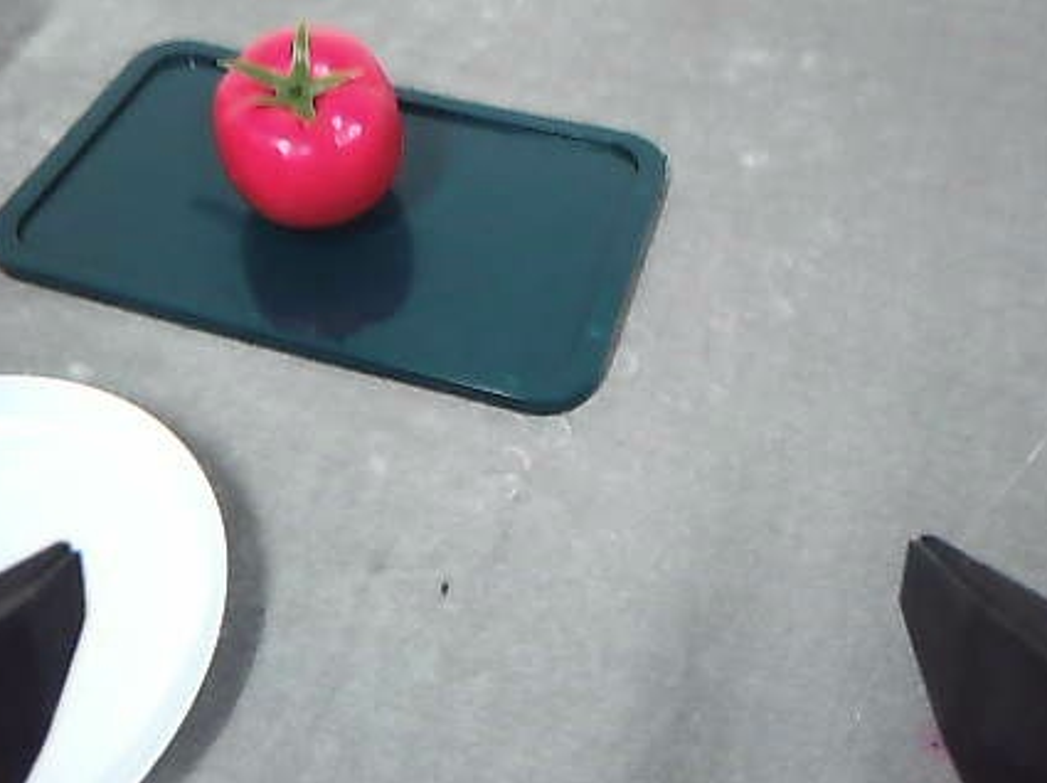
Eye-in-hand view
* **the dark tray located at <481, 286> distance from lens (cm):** 45
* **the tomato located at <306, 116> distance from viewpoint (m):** 0.43
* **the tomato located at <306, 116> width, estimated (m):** 0.07
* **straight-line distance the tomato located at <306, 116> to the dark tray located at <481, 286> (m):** 0.10
